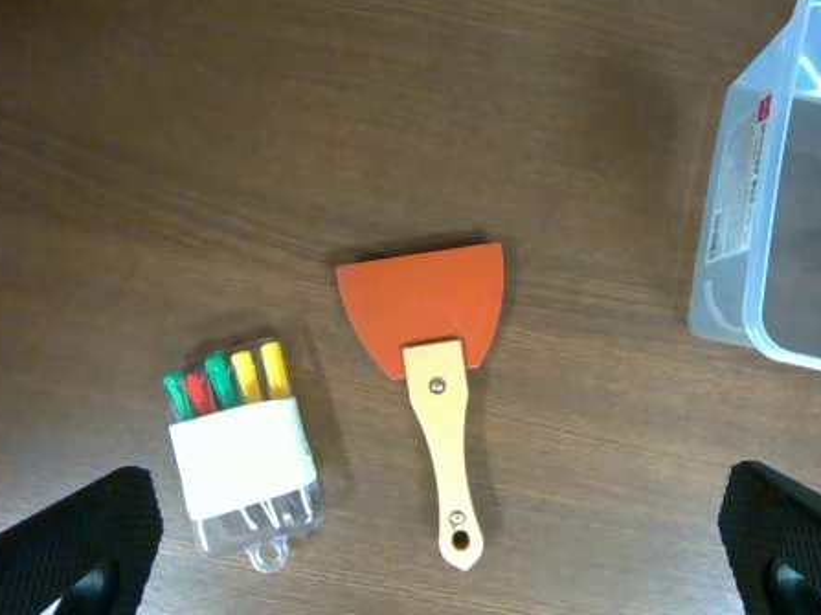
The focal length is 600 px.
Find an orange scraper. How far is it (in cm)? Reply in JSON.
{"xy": [425, 300], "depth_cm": 35.0}
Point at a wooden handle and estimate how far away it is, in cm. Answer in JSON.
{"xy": [436, 373], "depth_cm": 34.3}
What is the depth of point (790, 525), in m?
0.078
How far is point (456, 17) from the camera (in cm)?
38.2
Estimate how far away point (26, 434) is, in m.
0.359
